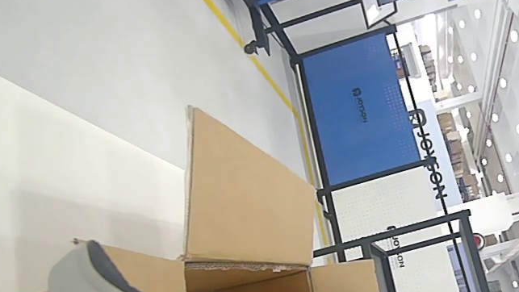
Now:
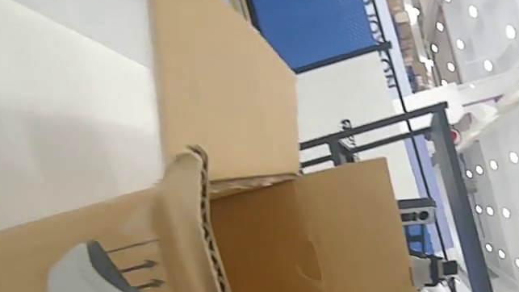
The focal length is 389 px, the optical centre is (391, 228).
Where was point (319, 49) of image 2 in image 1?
[370, 164]
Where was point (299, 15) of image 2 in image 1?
[358, 136]
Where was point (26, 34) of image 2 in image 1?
[122, 159]
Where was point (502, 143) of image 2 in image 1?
out of view
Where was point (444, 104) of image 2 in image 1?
[470, 212]
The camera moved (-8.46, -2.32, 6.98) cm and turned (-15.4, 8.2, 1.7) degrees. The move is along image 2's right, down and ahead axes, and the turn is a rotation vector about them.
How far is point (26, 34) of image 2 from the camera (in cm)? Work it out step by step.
In image 1: (122, 159)
Lens distortion: too large to triangulate
Depth by eye ≈ 30.2 cm
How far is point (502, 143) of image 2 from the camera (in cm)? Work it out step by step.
In image 1: out of view, so can't triangulate
Depth by eye ≈ 649.1 cm
